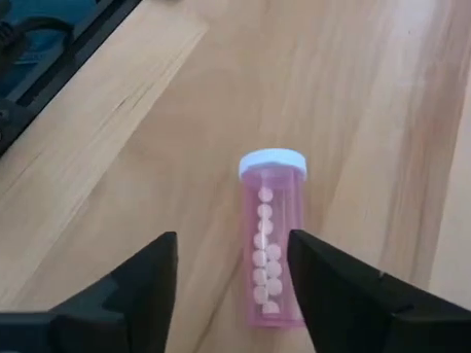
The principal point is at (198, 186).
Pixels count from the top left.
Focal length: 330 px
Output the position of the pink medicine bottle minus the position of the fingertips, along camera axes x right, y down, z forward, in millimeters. (18, 7, 19)
